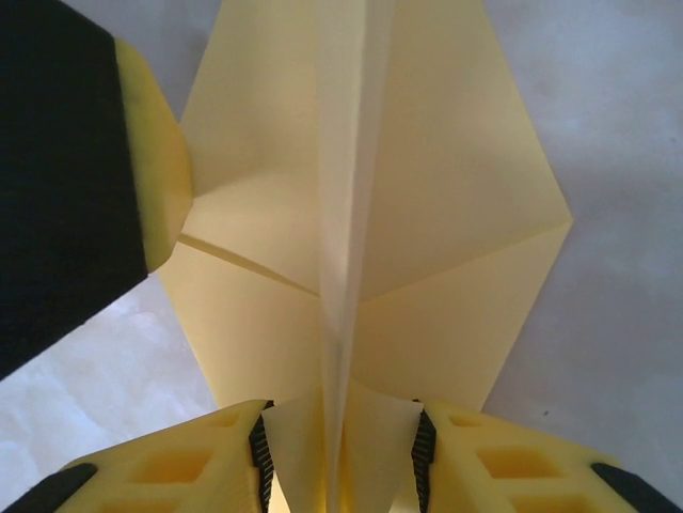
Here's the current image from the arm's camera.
How far does the camera sit from point column 371, row 154?
Answer:
I'd estimate 3.8 in.
Find the distance between point column 565, row 451 and the camera.
Answer:
Roughly 2.6 in.
Camera-wise, point column 151, row 161 or point column 485, row 98, which is closer?
Answer:
point column 151, row 161
i need the depth for point column 365, row 63
Answer:
The camera is 3.7 in from point column 365, row 63.
Give the depth of point column 247, row 323 relative to the camera.
Answer:
Estimated at 4.3 in.
Any idea how far point column 391, row 248 is from point column 485, row 98?
Answer:
Close to 1.5 in.
How much distance separates the camera from point column 391, row 248?
Answer:
It's 3.8 in away.
